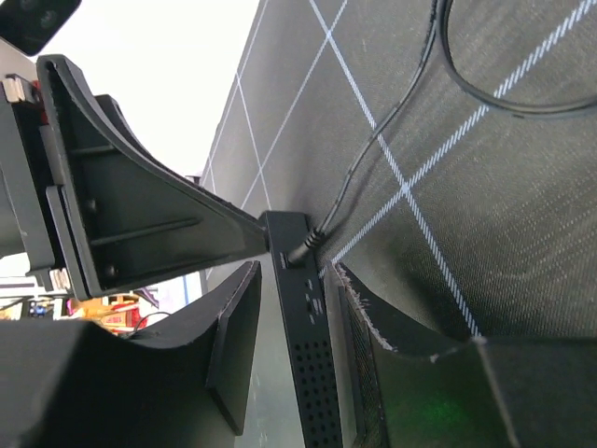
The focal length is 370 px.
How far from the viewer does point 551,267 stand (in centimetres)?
9.2

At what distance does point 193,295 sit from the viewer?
454 millimetres

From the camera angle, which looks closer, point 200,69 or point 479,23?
point 479,23

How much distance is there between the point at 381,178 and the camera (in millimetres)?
151

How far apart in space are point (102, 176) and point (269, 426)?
0.190 m

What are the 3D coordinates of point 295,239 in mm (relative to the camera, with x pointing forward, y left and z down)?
(192, 2, 8)

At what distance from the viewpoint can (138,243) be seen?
16.9 cm

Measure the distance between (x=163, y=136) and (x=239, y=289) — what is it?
376 millimetres

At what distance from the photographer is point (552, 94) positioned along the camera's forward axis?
0.093 metres

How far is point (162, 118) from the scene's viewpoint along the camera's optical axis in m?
0.405

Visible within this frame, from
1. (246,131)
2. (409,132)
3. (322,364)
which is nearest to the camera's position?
(409,132)

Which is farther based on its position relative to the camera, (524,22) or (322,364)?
(322,364)

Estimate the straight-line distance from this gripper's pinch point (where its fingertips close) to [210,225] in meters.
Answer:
0.053

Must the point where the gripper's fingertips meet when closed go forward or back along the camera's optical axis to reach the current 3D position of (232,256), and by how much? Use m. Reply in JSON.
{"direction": "forward", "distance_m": 0.033}

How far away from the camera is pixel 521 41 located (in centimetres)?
10.0

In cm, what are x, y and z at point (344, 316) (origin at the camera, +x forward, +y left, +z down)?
(10.3, -1.3, 2.6)

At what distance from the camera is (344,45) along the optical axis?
0.177m

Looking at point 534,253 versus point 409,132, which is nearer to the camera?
point 534,253

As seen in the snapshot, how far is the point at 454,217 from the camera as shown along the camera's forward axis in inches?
4.67

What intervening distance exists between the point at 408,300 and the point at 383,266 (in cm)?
1.8

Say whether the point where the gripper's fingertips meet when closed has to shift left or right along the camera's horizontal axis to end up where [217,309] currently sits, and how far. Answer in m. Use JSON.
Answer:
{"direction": "left", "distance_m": 0.017}

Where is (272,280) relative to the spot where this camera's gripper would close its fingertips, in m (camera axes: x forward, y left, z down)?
(0.094, 0.015, 0.020)

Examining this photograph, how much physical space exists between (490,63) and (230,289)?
0.102 metres

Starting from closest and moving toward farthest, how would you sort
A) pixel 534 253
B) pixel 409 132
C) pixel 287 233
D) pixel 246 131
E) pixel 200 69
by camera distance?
pixel 534 253 < pixel 409 132 < pixel 287 233 < pixel 246 131 < pixel 200 69

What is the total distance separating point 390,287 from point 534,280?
5.6 centimetres

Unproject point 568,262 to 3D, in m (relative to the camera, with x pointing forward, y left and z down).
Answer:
(0.089, -0.066, 0.010)

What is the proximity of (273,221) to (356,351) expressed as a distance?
114 mm
